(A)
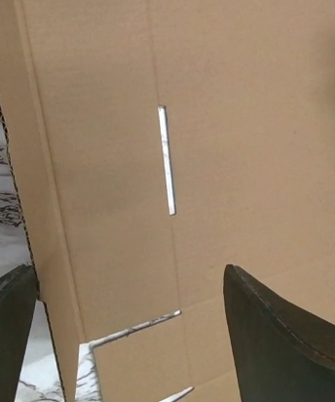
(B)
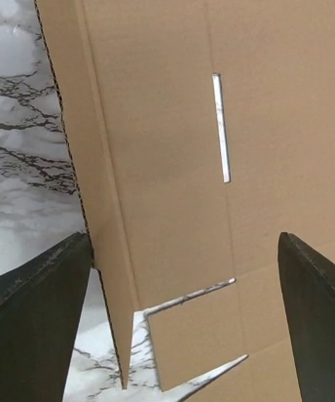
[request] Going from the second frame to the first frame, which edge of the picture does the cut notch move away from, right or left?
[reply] right
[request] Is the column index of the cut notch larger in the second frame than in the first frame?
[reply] yes
